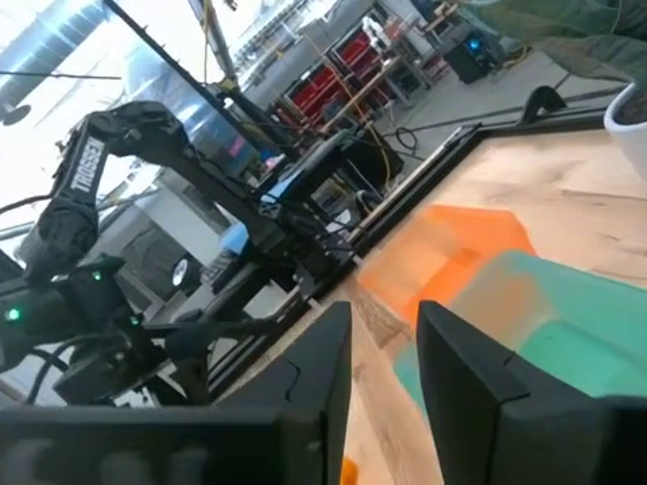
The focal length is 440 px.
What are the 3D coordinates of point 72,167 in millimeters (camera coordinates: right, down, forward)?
(-287, -86, 503)

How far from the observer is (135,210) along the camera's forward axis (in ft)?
11.359

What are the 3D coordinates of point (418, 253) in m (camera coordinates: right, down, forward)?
(0.117, 0.014, 0.528)

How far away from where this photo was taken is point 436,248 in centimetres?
53.2

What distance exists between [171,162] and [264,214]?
16.1cm

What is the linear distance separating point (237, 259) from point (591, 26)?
1.028 meters

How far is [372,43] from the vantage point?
12.682ft

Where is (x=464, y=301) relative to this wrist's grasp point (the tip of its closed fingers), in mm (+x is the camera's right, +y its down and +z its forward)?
(93, 25, 217)

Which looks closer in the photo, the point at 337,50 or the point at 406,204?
the point at 406,204

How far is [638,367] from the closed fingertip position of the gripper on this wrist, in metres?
0.231

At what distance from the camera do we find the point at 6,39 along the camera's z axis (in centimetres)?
283.0

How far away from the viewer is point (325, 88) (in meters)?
3.895

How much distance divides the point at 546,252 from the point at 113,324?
43.0 centimetres

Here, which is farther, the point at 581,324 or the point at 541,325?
the point at 541,325

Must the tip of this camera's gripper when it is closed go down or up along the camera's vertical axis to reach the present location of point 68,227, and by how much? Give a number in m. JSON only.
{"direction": "up", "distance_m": 0.035}

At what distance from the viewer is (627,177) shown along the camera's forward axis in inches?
15.22

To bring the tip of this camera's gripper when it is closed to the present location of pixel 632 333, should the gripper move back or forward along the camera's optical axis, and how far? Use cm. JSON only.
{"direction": "forward", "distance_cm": 14.3}

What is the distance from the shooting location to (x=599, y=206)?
1.270 ft

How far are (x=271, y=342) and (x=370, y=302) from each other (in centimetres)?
26.6

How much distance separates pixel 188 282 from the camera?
2.410 metres

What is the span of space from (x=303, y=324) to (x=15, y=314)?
43.4 centimetres

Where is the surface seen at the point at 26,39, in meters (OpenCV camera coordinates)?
(-1.937, -1.324, 2.879)

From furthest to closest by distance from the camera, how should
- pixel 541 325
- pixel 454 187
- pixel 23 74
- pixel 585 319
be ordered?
pixel 23 74
pixel 454 187
pixel 541 325
pixel 585 319

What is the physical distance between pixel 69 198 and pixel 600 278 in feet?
1.630

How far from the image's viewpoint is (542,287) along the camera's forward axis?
314mm

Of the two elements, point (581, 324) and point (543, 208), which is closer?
point (581, 324)

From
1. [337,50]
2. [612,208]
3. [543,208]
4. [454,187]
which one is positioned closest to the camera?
[612,208]
